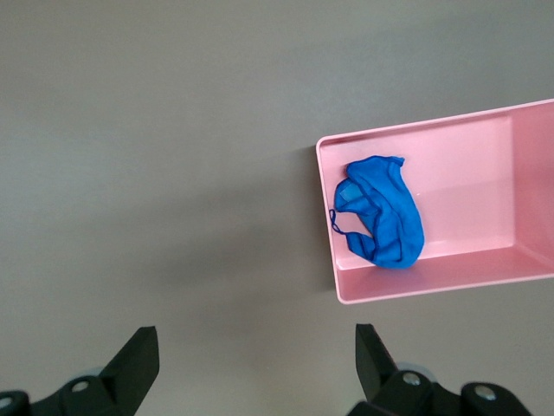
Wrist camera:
The distance from the camera to the spot at pixel (x=166, y=163) is 0.56 metres.
The distance from the camera to the spot at pixel (x=248, y=91) is 0.53 metres.
The distance from the camera to the spot at pixel (x=209, y=84) is 0.53 metres.
The distance from the camera to the spot at pixel (x=187, y=70) is 0.53 metres.
